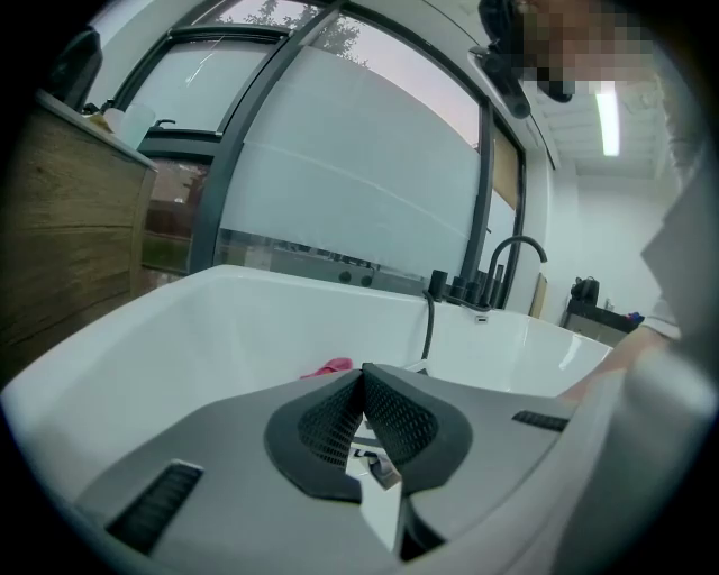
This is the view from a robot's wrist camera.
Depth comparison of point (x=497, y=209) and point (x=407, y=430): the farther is point (x=497, y=209).
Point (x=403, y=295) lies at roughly 0.355 m from the camera.
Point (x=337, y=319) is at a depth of 0.271 m.
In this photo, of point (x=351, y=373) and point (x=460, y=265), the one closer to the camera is point (x=351, y=373).
